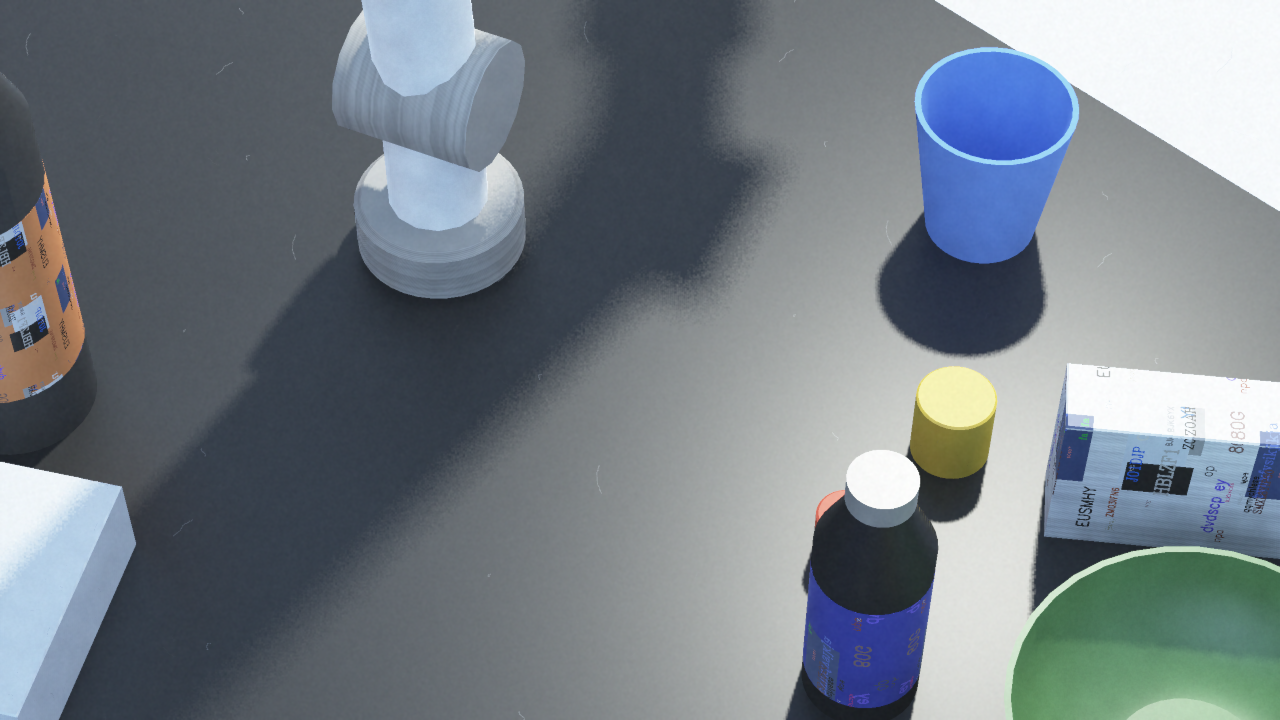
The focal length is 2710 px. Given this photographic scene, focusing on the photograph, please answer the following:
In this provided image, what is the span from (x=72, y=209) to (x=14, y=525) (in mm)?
238

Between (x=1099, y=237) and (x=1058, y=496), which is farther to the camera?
(x=1099, y=237)

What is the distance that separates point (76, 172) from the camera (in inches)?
55.65

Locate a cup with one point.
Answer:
(991,125)

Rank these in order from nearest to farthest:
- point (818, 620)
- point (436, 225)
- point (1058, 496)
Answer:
point (818, 620)
point (1058, 496)
point (436, 225)

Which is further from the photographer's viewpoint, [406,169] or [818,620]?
[406,169]

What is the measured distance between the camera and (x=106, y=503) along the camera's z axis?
1222mm

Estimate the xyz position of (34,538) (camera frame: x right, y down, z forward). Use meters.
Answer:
(-0.271, 0.080, 1.210)

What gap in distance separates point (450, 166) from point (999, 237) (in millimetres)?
277

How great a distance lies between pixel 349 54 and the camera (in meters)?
1.274

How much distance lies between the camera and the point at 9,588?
1.193m

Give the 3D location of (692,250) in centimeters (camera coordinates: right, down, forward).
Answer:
(2.7, -5.6, 138.0)

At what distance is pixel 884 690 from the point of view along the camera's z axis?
118.2cm

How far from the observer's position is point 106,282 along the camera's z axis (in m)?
1.366

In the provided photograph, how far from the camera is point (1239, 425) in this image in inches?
47.31

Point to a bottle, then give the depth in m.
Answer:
(869, 593), 1.123 m

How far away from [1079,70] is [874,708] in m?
1.238

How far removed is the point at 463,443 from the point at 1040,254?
0.313 m

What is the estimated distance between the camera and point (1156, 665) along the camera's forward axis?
121.4 centimetres
